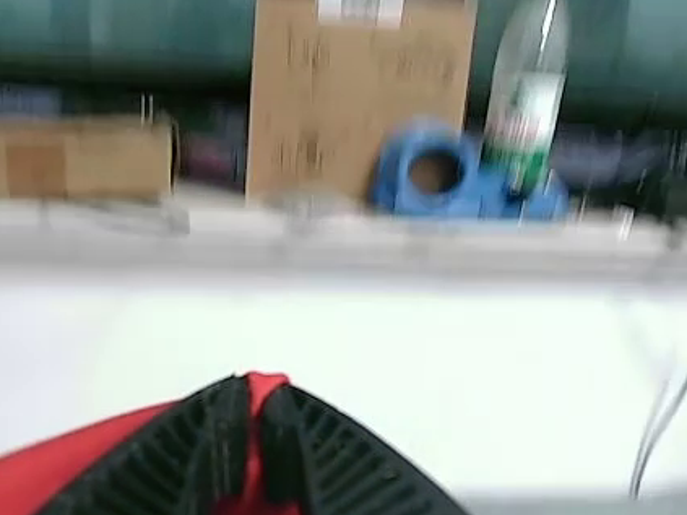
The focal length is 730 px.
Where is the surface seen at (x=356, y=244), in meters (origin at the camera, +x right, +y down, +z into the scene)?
(0.011, -0.011, 0.595)

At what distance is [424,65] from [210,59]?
24.8cm

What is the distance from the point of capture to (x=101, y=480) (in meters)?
0.10

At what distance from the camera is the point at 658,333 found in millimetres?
682

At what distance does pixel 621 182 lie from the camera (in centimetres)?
80.2

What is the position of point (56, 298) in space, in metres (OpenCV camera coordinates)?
(-0.224, 0.032, 0.573)

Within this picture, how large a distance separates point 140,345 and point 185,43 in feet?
1.11

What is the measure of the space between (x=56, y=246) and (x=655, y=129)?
64.1 centimetres

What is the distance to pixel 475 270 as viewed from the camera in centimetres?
63.4

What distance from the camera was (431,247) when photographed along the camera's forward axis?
2.000 feet

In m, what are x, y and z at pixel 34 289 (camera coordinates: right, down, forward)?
(-0.238, 0.025, 0.569)

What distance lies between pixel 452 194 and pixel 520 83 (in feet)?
0.39

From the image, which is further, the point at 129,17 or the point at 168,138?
the point at 129,17

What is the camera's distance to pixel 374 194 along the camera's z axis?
0.66 metres

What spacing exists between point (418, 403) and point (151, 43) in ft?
1.48

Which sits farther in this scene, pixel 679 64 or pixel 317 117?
pixel 679 64

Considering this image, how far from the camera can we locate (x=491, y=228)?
2.108ft

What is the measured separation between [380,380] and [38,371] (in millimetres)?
280

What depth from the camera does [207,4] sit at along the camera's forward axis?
29.81 inches

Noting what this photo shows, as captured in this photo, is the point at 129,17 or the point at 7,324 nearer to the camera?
the point at 7,324

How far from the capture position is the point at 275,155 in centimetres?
63.8
